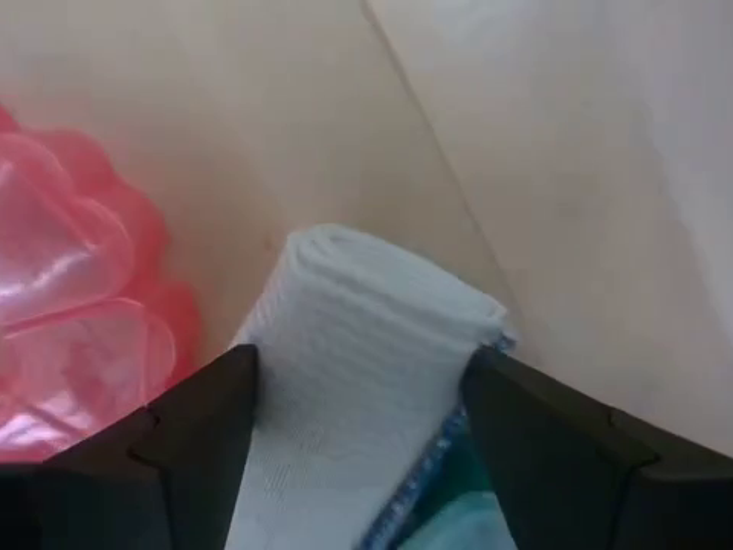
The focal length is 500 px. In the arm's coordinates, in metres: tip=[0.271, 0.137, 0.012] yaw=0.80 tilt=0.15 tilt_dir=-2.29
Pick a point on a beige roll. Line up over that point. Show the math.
Beige roll: at (356, 359)
Going straight down, the gripper lands at: (360, 362)
Offset right in the picture ~ -0.001 m
Offset up in the picture ~ 0.004 m
Picture right, in the arm's axes = (cos(yaw), sin(yaw)) = (cos(0.80), sin(0.80)) = (0.697, 0.717)
Picture up, in the arm's axes = (-sin(yaw), cos(yaw)) = (-0.717, 0.697)
Move = offset right * picture right + offset up * picture up = -0.001 * (0.697, 0.717) + 0.004 * (-0.717, 0.697) = (-0.004, 0.002) m
New position = tip + move = (0.271, 0.137) + (-0.004, 0.002) = (0.267, 0.139) m
Distance to move = sqrt((-0.004)**2 + 0.002**2) = 0.004 m
Lined up already (within 0.02 m)? 0.004 < 0.02, so yes
